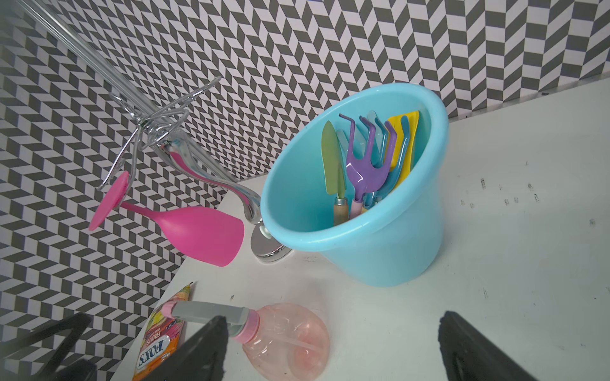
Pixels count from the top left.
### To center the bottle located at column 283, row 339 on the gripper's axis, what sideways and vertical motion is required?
left by 4.9 centimetres, down by 16.8 centimetres

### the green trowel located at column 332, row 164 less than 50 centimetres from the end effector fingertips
yep

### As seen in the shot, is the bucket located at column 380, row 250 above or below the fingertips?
above

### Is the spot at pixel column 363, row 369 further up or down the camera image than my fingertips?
down

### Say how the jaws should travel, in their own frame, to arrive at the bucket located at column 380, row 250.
right by 5.3 centimetres, down by 4.6 centimetres, forward by 10.2 centimetres

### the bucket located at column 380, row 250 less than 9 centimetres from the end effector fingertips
nope

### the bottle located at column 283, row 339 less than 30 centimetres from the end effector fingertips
yep

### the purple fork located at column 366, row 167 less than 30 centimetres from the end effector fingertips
yep

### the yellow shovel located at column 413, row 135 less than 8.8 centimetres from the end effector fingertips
nope

